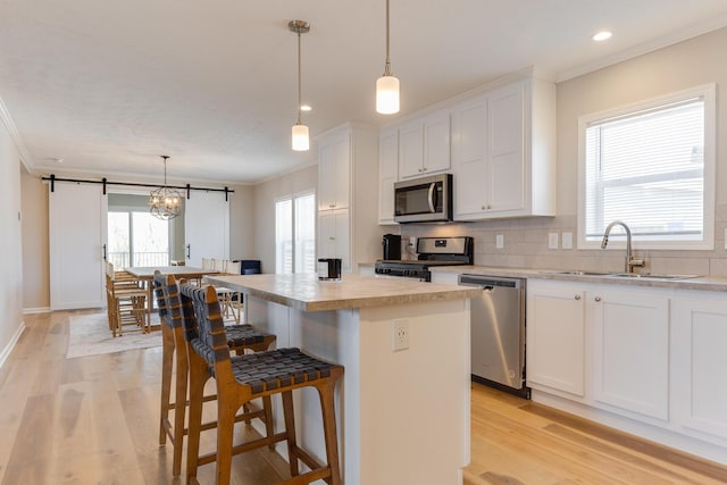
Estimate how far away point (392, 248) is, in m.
4.641
